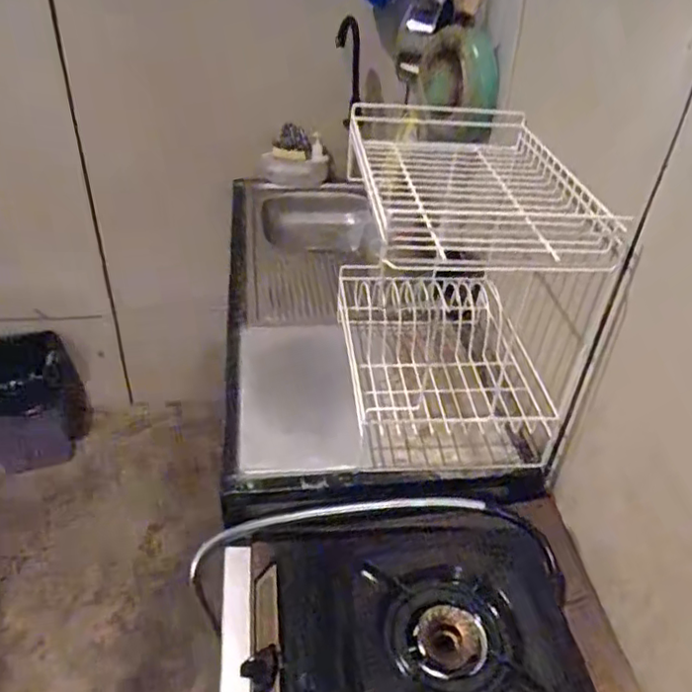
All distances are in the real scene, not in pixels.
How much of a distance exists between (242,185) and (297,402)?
0.874 m

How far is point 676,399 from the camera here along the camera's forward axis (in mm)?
817

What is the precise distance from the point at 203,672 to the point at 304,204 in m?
1.348

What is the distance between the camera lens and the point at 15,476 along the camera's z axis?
7.018ft

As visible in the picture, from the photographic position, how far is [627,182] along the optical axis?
1.065 m

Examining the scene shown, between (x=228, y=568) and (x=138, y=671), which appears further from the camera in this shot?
(x=138, y=671)

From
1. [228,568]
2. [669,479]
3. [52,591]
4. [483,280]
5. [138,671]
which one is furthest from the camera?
[52,591]

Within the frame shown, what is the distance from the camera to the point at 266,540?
37.01 inches

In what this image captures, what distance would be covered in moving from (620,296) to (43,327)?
213.0 cm

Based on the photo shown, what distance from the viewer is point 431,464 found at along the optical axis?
969 mm

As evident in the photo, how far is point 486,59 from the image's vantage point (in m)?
1.137

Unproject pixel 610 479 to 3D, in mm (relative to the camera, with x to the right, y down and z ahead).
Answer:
(381, 193, 887)

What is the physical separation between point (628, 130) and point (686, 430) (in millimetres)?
542

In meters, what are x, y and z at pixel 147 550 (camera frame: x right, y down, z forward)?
(-0.609, 0.627, 1.891)

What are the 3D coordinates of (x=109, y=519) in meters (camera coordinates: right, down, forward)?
(-0.772, 0.565, 2.006)

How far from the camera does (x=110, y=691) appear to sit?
1568 mm

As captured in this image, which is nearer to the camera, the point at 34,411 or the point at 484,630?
the point at 484,630

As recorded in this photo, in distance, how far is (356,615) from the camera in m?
0.753

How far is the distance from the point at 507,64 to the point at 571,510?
78.2 cm

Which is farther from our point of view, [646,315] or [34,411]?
[34,411]

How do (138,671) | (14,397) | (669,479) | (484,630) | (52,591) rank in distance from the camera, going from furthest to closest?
(14,397) → (52,591) → (138,671) → (669,479) → (484,630)

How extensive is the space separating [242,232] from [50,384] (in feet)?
2.748

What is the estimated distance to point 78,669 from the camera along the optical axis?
1.609 meters
